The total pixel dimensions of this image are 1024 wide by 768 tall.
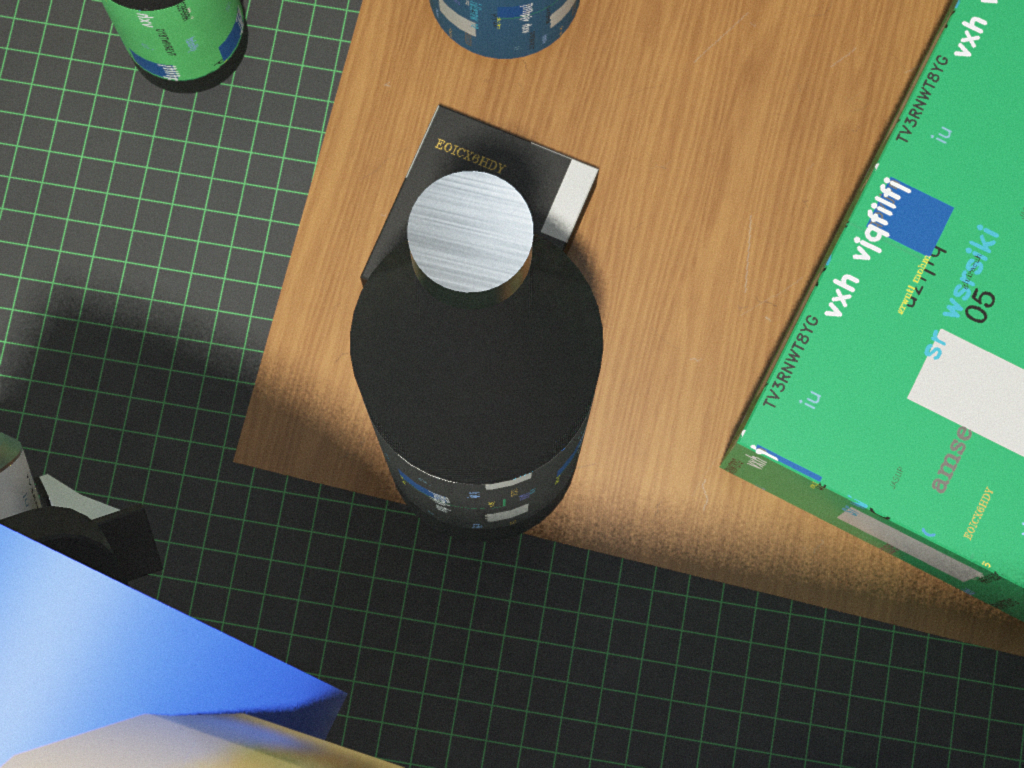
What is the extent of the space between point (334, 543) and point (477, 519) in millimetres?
89

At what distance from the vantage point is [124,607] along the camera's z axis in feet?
0.95

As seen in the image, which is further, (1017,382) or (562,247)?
(562,247)

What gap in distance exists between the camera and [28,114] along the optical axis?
0.76 m

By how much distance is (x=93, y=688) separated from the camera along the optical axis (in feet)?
0.94

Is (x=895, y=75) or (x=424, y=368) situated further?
(x=895, y=75)

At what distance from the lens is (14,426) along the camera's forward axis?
0.73 meters

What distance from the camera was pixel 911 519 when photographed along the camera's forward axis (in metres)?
0.67

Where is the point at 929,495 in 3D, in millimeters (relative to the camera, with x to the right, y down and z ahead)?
(152, 41, 672)

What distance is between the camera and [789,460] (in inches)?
26.55

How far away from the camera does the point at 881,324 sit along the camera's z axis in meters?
0.69

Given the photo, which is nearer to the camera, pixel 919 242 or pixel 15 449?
pixel 15 449

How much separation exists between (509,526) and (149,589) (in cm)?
14.7

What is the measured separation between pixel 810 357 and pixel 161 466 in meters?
0.26

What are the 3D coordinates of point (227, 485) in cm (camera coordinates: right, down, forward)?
(-11.3, 4.0, 73.1)

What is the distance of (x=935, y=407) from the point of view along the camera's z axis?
2.227ft

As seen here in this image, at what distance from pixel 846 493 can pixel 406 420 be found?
20.7cm
